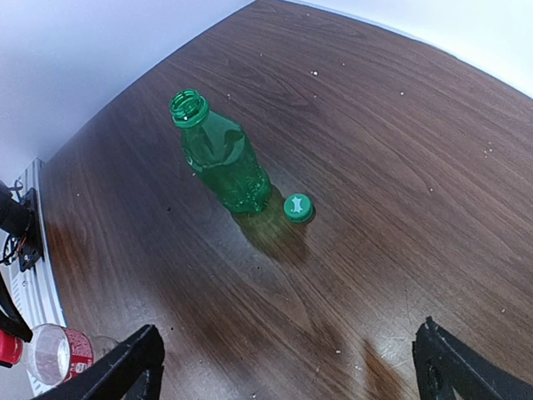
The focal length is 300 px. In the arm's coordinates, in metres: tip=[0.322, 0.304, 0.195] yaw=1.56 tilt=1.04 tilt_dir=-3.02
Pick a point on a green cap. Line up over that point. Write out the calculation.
Green cap: at (299, 208)
Where the gripper would land: (336, 358)
Error right in the image ≈ -0.027 m
Error up in the image ≈ 0.152 m
Image right, in the arm's axes = (cos(yaw), sin(yaw)) = (cos(1.56), sin(1.56)) = (0.011, 1.000)
Image up, in the arm's axes = (-sin(yaw), cos(yaw)) = (-1.000, 0.011)
Move = error right × image right + error up × image up = -0.027 × (0.011, 1.000) + 0.152 × (-1.000, 0.011) = (-0.152, -0.025) m
New position = tip + move = (0.322, 0.304) + (-0.152, -0.025) = (0.170, 0.279) m
Distance to move = √((-0.152)² + (-0.025)²) = 0.154 m
Already lined up (within 0.02 m)? 0.154 ≥ 0.02, so no
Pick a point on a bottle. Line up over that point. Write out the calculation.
Bottle: at (218, 151)
Where the gripper would land: (336, 358)
Error right in the image ≈ -0.075 m
Error up in the image ≈ 0.159 m
Image right, in the arm's axes = (cos(yaw), sin(yaw)) = (cos(1.56), sin(1.56)) = (0.011, 1.000)
Image up, in the arm's axes = (-sin(yaw), cos(yaw)) = (-1.000, 0.011)
Move = error right × image right + error up × image up = -0.075 × (0.011, 1.000) + 0.159 × (-1.000, 0.011) = (-0.160, -0.073) m
New position = tip + move = (0.322, 0.304) + (-0.160, -0.073) = (0.162, 0.231) m
Distance to move = √((-0.160)² + (-0.073)²) = 0.176 m
Already lined up (within 0.02 m)? 0.176 ≥ 0.02, so no
